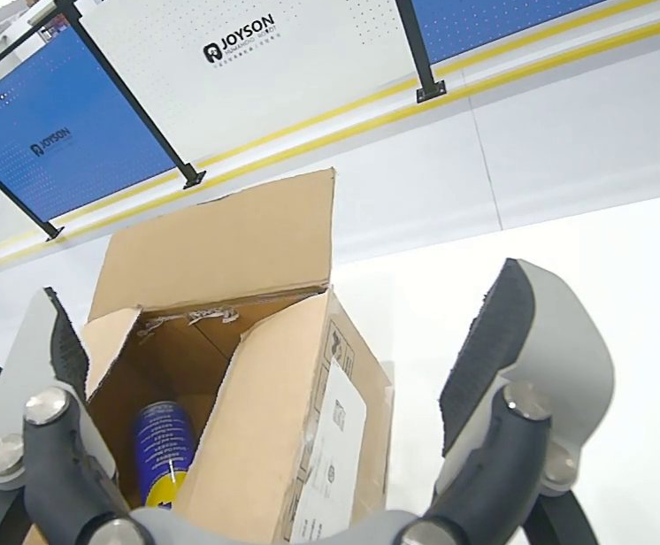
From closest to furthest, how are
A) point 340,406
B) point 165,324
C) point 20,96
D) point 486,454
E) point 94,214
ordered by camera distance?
point 486,454, point 340,406, point 165,324, point 20,96, point 94,214

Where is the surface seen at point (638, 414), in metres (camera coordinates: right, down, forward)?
(0.238, 0.113, 0.347)

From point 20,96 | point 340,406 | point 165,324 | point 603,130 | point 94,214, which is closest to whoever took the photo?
point 340,406

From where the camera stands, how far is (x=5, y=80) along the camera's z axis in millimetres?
2175

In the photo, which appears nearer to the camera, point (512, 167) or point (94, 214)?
point (512, 167)

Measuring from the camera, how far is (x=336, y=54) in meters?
2.016

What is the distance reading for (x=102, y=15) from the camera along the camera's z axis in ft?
6.330

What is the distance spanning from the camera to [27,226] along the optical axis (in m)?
2.896

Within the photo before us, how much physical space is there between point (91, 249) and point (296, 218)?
2.545 meters

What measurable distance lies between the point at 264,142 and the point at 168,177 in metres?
0.696

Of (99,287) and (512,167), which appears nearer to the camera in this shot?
(99,287)

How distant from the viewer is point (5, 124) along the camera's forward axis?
2.384 metres

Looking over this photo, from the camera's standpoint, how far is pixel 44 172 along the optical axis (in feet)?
8.674

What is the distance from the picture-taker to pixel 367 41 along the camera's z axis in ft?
6.418

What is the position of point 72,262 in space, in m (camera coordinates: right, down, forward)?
(-1.570, -0.019, 2.481)

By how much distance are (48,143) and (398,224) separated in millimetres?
2284

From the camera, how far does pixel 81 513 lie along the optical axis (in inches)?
2.66

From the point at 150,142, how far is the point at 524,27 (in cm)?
202.2

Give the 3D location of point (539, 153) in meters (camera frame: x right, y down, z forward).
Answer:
(0.723, -0.391, 1.505)

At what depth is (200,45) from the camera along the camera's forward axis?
79.23 inches

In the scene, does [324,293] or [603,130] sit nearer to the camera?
[324,293]

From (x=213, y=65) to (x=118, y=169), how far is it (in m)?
0.986

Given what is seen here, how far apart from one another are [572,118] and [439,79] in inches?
29.24
